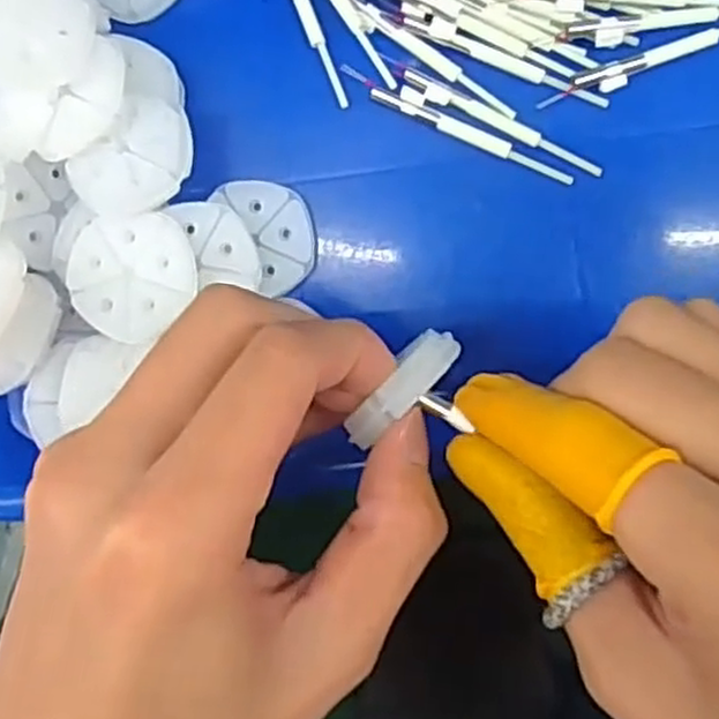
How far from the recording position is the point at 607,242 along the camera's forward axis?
263 millimetres

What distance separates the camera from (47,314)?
0.810ft

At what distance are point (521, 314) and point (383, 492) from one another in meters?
0.097

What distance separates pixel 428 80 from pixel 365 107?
2.2 cm

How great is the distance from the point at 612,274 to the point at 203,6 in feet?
0.523

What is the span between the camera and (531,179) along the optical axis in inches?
10.31

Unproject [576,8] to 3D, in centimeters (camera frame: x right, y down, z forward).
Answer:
(6.7, -11.0, 24.7)

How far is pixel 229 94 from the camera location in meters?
0.268

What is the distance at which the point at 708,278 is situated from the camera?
0.857 ft

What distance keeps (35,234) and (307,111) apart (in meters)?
0.094

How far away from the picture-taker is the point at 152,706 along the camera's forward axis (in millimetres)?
175

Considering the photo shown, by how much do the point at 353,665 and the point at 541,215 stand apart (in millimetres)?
145

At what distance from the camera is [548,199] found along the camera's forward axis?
0.262 meters

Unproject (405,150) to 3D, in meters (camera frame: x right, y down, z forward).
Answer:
(0.015, -0.069, 0.264)

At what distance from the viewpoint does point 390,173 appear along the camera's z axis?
0.876 ft

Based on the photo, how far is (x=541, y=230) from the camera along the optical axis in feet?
0.867

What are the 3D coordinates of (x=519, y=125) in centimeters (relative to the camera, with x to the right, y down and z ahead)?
(5.1, -7.6, 25.8)

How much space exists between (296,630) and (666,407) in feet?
0.307
